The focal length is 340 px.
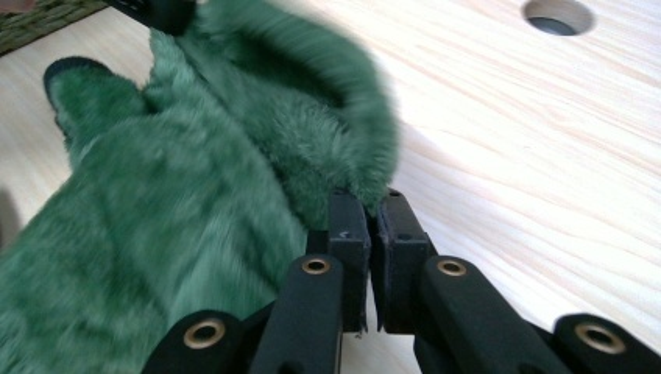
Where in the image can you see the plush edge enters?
(367, 211)

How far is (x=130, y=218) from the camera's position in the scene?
14.7 cm

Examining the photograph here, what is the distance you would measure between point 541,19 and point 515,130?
13.0cm

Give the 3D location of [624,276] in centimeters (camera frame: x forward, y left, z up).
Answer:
(15.4, -13.5, -4.1)

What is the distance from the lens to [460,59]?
0.23 meters

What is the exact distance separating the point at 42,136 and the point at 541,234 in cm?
30.1

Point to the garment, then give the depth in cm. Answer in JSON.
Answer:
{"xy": [178, 194], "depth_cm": 15.3}

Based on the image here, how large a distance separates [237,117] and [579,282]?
6.98 inches

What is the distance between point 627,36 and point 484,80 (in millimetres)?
112

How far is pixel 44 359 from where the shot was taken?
0.12 metres

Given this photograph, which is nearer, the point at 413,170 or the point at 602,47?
the point at 413,170

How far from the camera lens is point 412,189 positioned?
18.3 cm

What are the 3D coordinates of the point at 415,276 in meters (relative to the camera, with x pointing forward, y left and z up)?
(0.073, -0.019, -0.020)

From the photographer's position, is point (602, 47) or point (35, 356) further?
point (602, 47)

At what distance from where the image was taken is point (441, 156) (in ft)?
0.63

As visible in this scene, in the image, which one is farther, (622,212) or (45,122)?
(45,122)

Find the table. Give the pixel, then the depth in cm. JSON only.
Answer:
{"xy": [530, 156], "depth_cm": 18.9}

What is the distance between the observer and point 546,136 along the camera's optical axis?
19.5cm

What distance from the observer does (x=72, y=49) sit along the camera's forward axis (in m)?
0.26

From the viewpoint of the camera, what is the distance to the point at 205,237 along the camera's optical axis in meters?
0.14
